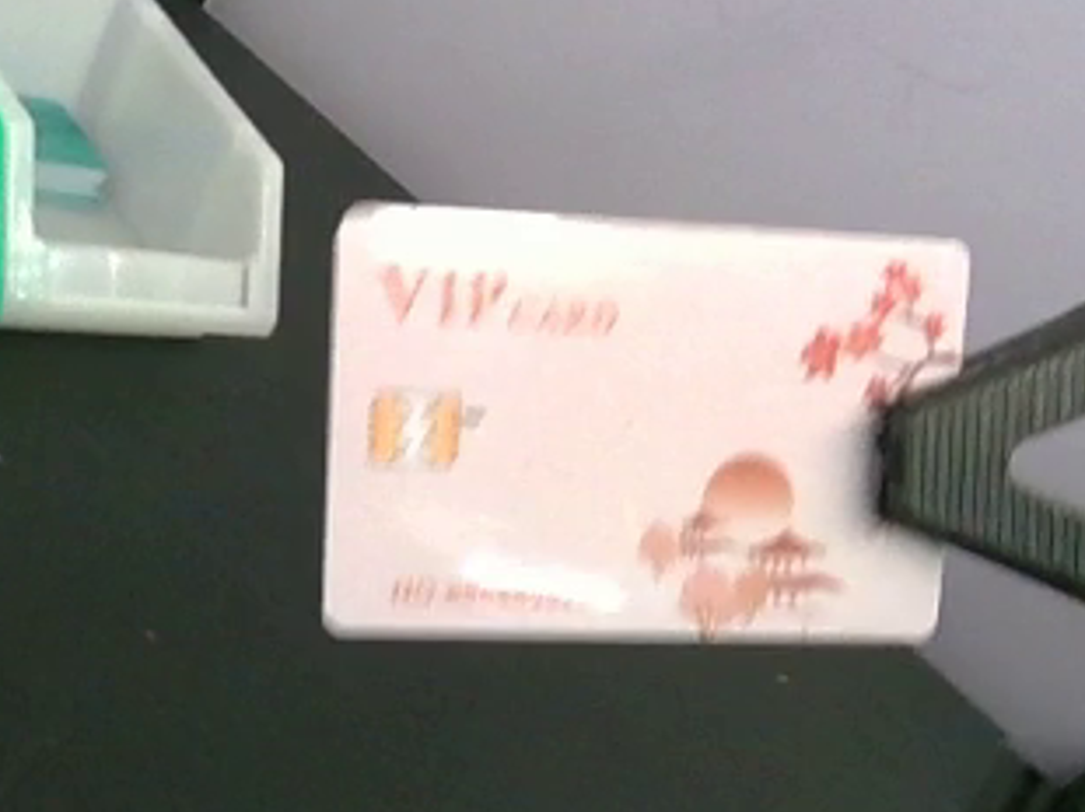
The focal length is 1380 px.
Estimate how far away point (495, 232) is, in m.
0.174
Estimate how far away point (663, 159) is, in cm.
74.9
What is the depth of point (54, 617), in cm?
42.2
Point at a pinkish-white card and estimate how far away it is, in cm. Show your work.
Position in the image: (607, 425)
Opposite edges: (330, 419), (872, 438)
Span in pixels = √((872 - 330)² + (438 - 419)²) = 542 px
Actual span ≈ 7.3 cm
Depth = focal length · actual span / span in pixels = 1380 · 7.3 / 542 = 18.6 cm
